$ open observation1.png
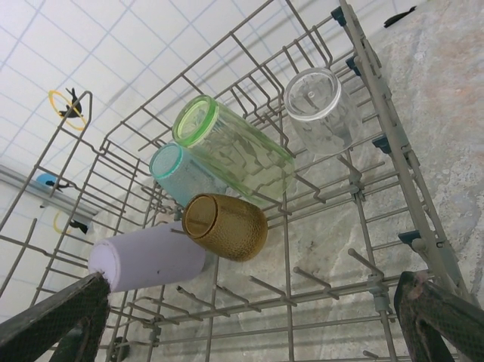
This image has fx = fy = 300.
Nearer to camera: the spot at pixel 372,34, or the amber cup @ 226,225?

amber cup @ 226,225

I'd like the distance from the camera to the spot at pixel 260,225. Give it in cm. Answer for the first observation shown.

33.3

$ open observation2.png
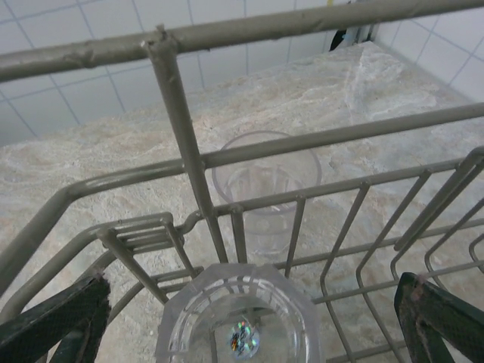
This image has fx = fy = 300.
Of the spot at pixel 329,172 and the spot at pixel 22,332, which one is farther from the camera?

spot at pixel 329,172

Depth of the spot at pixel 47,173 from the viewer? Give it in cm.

35.1

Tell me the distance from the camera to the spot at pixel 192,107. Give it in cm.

41.8

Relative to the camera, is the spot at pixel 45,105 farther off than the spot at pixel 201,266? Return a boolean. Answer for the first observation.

True

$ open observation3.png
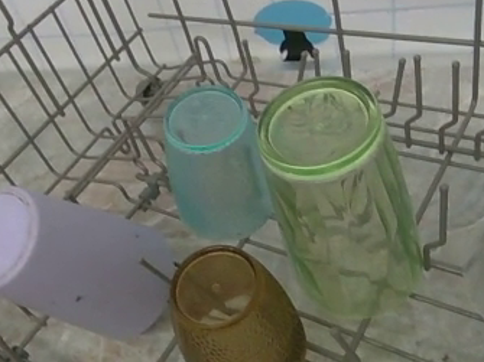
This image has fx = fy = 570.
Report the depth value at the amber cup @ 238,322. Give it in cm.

28.0

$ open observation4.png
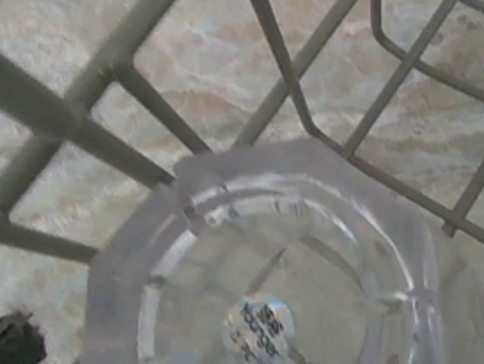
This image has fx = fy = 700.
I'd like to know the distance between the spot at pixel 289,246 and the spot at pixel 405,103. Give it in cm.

14.9

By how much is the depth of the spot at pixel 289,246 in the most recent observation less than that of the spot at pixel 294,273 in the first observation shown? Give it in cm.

22.1

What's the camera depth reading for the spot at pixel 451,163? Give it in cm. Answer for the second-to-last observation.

47.5

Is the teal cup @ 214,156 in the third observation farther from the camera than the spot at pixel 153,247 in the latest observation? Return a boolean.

True

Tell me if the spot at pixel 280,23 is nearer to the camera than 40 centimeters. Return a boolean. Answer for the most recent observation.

True

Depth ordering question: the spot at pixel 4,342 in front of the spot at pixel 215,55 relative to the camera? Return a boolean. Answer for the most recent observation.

True

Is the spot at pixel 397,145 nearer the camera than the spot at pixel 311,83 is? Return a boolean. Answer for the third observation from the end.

True

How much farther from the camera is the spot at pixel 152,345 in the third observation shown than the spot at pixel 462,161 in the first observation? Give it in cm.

13.2

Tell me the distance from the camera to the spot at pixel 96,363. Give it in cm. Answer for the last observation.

12.8

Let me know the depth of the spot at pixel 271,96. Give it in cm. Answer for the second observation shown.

42.8

